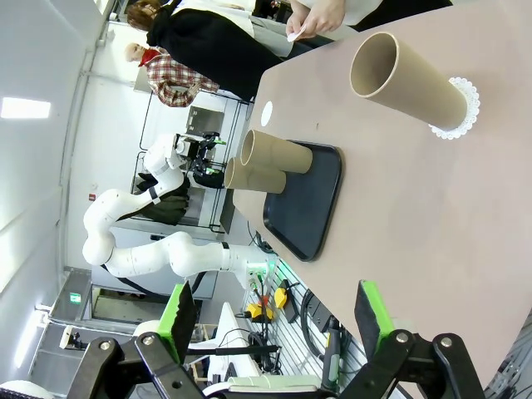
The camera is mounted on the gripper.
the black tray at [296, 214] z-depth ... 75.2 cm
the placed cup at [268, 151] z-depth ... 66.0 cm
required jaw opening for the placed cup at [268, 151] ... 6.7 cm
